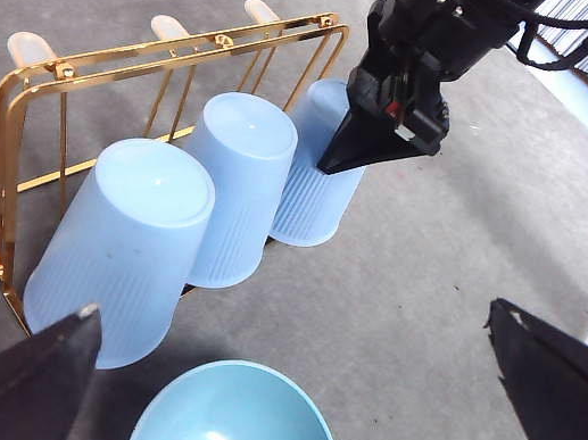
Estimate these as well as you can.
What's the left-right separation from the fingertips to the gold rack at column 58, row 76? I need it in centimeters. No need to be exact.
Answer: left 10cm
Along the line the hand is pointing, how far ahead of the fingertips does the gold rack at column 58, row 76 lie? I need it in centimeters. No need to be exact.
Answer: about 11cm
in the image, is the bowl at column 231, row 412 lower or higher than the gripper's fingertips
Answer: lower
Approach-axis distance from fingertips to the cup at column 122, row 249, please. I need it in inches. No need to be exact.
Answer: about 4in
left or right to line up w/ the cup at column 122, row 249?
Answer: left
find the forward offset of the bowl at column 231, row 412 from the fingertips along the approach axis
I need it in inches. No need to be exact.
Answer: about 6in
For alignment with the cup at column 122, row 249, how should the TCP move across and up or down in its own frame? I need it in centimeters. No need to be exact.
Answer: left 8cm; down 3cm
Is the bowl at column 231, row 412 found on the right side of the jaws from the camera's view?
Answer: no
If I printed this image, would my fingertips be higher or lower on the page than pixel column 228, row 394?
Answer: higher
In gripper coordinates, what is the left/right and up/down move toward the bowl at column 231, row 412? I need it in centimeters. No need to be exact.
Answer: left 4cm; down 17cm
